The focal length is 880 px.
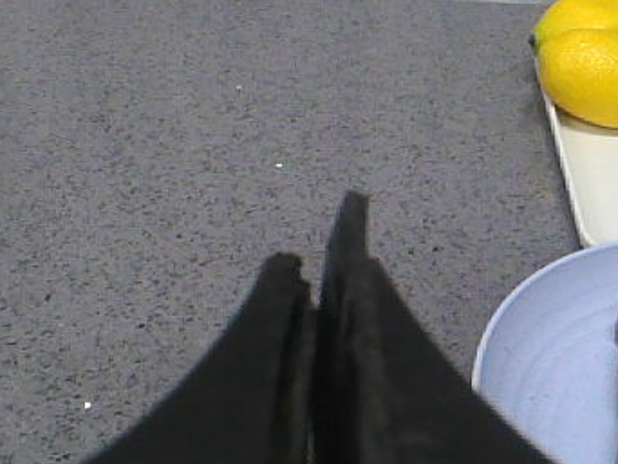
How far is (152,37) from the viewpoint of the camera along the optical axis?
0.65 m

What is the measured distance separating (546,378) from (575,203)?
0.12 m

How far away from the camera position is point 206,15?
0.68 metres

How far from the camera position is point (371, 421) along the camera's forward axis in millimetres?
83

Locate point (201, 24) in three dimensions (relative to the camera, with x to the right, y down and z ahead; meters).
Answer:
(-0.083, -0.159, 0.670)

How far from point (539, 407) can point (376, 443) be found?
286 mm

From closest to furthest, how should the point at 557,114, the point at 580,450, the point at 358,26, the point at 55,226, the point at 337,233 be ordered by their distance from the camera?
the point at 337,233 < the point at 580,450 < the point at 55,226 < the point at 557,114 < the point at 358,26

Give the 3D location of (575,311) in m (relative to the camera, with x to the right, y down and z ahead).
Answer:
(0.113, 0.033, 0.380)

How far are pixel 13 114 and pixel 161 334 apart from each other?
0.764 feet

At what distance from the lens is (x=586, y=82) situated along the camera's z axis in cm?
50.9

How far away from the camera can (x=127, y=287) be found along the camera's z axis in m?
0.42

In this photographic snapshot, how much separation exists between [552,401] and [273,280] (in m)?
0.27

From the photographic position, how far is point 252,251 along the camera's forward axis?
439 millimetres

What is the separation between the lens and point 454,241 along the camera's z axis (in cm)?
44.6

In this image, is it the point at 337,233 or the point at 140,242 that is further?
the point at 140,242

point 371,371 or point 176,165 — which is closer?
point 371,371

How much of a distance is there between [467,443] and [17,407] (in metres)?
0.31

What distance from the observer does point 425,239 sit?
448 mm

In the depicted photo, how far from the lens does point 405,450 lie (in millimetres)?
75

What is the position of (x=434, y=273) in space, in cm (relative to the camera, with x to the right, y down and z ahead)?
(6.0, 2.0, 42.5)

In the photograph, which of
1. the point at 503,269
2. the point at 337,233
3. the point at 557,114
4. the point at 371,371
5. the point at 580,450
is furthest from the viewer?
the point at 557,114

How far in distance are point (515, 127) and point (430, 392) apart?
47.5 centimetres

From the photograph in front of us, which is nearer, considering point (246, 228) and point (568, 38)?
point (246, 228)
